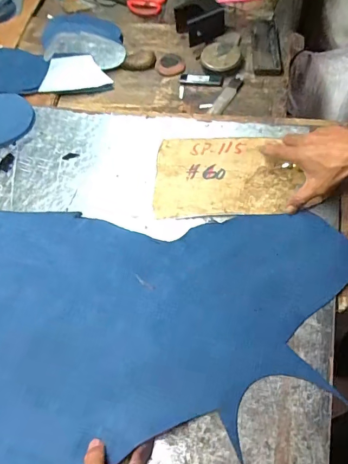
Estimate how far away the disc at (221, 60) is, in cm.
74.6
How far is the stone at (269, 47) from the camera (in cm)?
76.9
